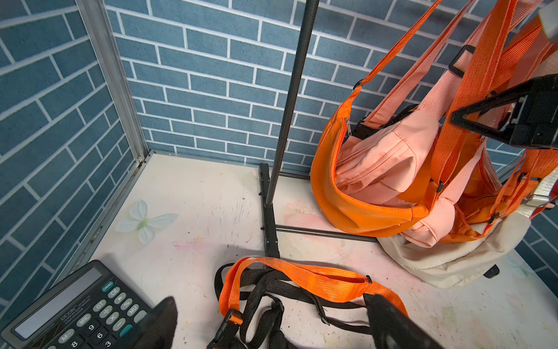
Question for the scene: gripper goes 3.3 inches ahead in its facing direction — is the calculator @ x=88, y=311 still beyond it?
yep
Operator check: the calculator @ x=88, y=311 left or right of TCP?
The answer is left.
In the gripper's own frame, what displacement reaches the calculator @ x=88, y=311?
You'd move 10.8 inches to the left, 7.7 inches down and 4.6 inches forward.
